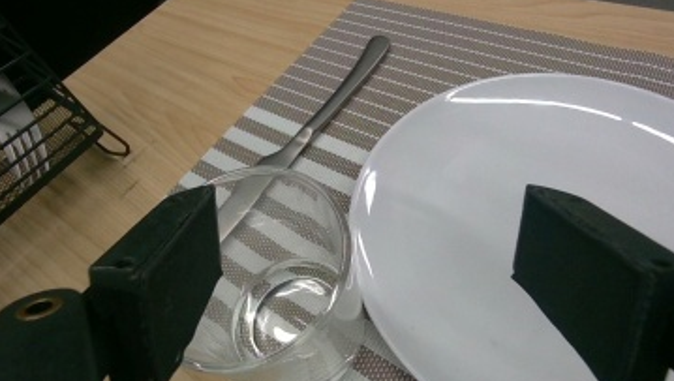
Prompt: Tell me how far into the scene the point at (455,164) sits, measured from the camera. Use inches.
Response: 9.3 in.

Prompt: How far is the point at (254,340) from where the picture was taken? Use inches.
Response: 8.0 in.

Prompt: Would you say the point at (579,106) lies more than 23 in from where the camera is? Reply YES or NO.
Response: NO.

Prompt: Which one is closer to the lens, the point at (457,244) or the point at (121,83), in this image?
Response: The point at (457,244).

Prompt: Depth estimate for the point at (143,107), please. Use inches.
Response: 12.7 in.

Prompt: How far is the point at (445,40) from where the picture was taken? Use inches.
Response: 12.0 in.

